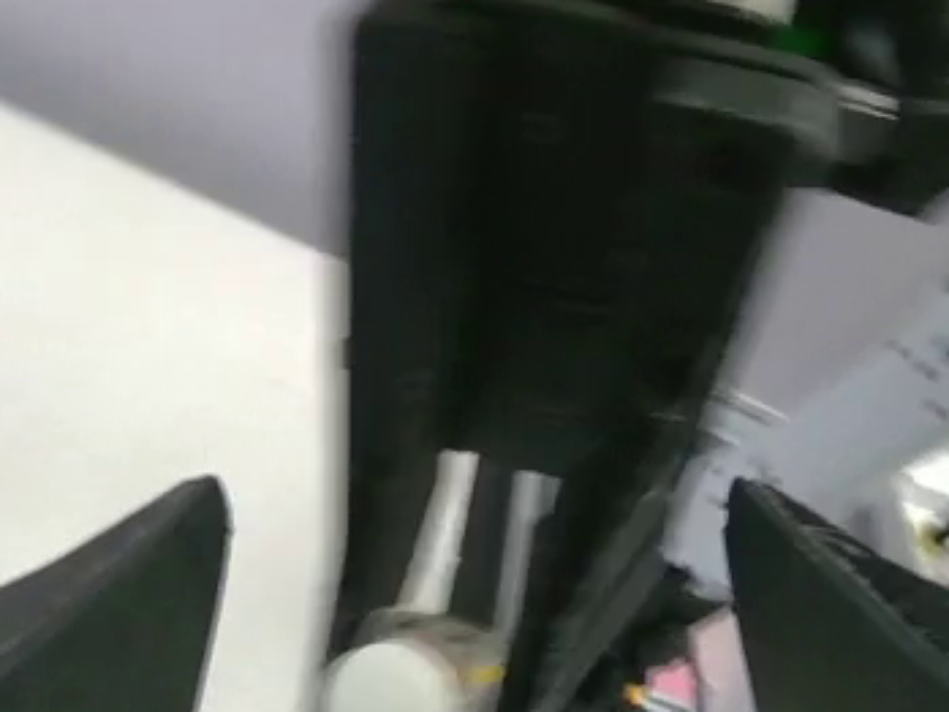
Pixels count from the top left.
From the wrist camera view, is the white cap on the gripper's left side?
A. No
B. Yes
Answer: B
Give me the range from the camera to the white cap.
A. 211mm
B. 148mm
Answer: B
